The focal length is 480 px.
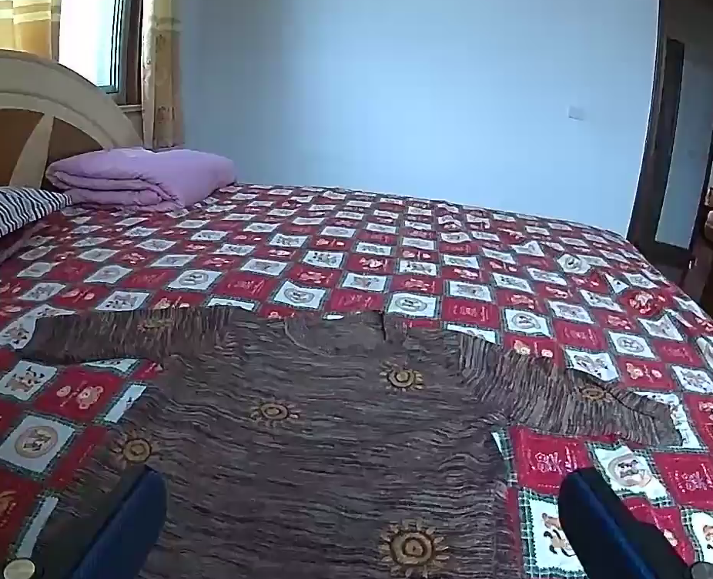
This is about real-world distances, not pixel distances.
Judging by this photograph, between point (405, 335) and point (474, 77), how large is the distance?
2.027m

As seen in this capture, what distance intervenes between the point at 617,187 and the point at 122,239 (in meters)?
2.440

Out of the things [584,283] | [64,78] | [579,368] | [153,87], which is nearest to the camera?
[579,368]

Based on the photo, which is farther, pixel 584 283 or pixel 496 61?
pixel 496 61

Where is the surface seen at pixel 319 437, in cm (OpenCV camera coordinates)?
(-3.8, 15.1, 46.6)

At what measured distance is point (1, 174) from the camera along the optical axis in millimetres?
1131

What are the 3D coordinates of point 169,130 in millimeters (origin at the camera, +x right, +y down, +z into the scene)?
(-844, -735, 1948)

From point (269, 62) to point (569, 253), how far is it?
73.60 inches

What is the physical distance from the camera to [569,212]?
241.0 cm

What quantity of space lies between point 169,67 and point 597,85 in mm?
2139

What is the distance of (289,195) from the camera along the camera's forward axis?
5.165 ft

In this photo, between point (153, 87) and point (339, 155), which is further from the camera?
point (339, 155)

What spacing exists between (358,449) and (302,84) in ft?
7.386

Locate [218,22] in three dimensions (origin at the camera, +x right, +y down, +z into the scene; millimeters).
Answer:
(-743, -1467, 2205)

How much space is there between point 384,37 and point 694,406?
2.243m

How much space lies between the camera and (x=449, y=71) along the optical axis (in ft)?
7.330

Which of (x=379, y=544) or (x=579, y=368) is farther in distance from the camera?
(x=579, y=368)

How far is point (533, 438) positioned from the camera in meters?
0.476

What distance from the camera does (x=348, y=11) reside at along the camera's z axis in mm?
2160

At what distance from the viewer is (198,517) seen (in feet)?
1.154

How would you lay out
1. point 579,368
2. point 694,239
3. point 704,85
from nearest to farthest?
point 579,368 < point 704,85 < point 694,239

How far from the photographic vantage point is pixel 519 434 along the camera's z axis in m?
0.477

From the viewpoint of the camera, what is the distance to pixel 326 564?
0.321 m
